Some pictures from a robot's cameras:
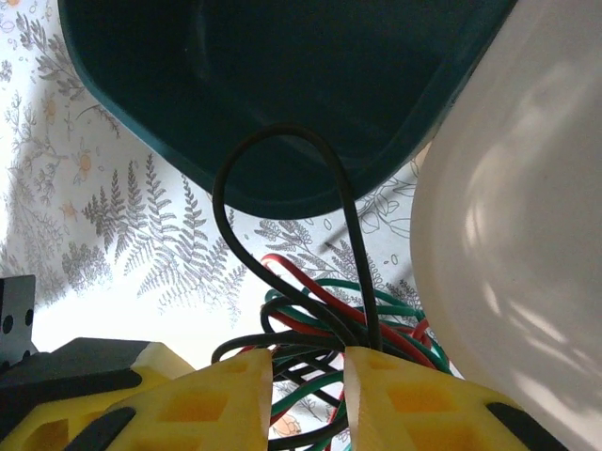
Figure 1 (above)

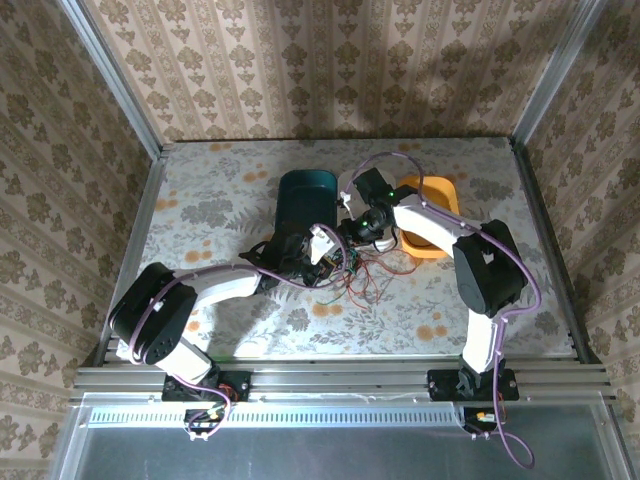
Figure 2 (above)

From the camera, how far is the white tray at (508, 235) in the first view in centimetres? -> 13.5 cm
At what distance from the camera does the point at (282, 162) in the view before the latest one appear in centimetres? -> 15.3 cm
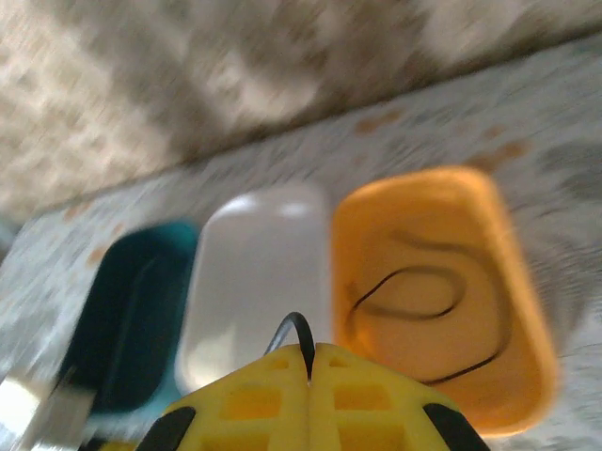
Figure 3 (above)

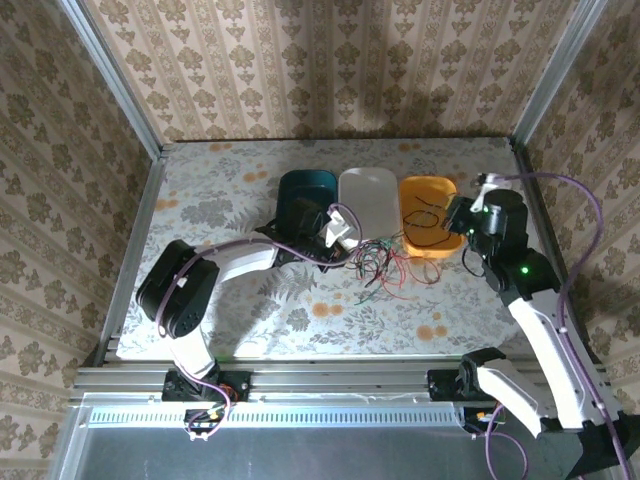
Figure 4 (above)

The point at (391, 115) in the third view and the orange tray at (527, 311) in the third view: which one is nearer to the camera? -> the orange tray at (527, 311) in the third view
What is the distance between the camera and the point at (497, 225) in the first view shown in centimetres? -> 13.7 cm
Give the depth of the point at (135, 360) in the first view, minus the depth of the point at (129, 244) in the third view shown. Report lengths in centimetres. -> -42.1 cm
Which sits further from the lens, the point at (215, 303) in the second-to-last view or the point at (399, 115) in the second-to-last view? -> the point at (399, 115) in the second-to-last view
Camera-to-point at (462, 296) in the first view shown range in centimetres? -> 14.5 cm
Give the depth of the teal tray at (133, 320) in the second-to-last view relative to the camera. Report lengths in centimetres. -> 50.9 cm
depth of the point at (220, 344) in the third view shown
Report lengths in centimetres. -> 43.0 cm
